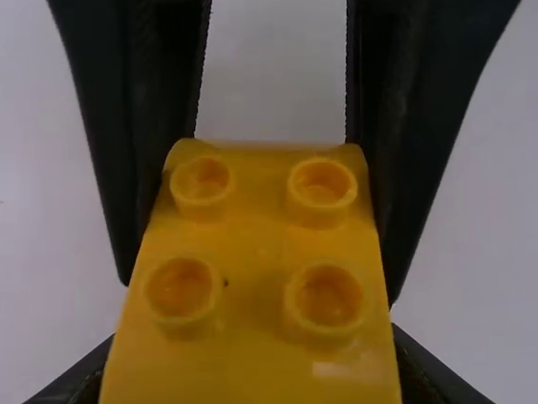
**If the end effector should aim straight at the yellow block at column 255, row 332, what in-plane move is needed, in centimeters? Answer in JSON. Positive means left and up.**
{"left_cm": 0.0, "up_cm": 3.7}

